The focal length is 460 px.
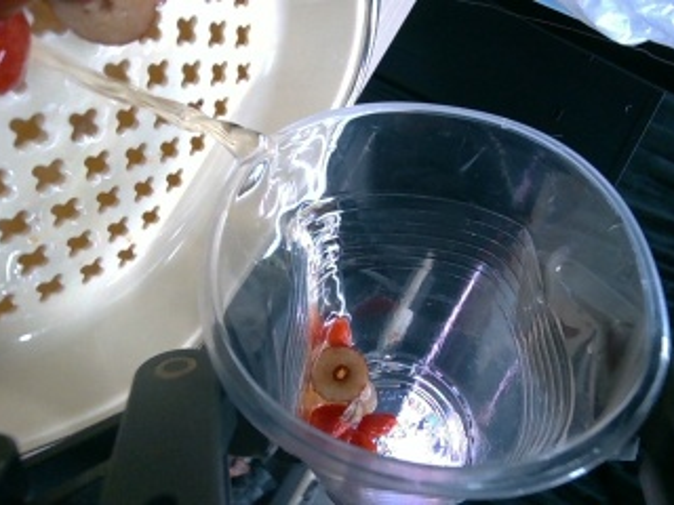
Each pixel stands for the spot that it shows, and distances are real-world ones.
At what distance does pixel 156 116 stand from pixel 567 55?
1.634 meters

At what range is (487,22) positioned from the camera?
4.934 feet

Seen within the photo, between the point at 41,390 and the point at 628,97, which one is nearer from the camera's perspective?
the point at 41,390

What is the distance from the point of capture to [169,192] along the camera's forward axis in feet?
0.451

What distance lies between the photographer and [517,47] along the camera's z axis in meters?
1.473

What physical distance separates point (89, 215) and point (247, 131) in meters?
0.053

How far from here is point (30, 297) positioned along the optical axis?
113mm

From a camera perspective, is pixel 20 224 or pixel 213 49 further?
pixel 213 49

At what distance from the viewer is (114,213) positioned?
0.399 feet

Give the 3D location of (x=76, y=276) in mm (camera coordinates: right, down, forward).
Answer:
(-66, 6, 122)

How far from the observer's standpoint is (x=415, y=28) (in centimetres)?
162.8

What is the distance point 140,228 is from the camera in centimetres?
13.4

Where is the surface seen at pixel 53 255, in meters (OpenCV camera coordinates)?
(-0.066, 0.001, 0.112)

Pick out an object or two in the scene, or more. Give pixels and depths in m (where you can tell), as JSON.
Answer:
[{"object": "perforated strainer", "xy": [85, 211], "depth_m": 0.113}, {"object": "clear cup", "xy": [432, 306]}]

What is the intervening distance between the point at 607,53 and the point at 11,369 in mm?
1773

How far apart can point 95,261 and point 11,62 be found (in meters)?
0.061

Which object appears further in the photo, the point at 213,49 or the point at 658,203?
the point at 658,203

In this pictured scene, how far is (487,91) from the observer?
1532mm
